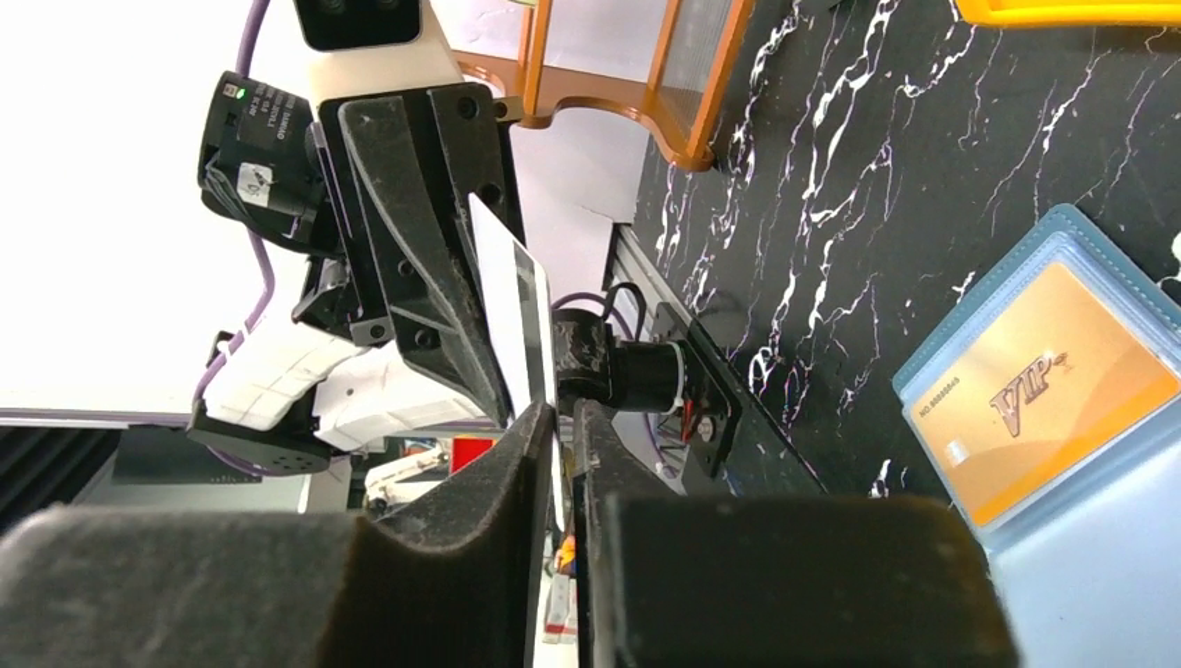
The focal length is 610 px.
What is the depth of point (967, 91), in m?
0.253
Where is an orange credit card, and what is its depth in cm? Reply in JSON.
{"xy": [1056, 382], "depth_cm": 19.4}
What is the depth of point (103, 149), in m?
0.632
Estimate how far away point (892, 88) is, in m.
0.299
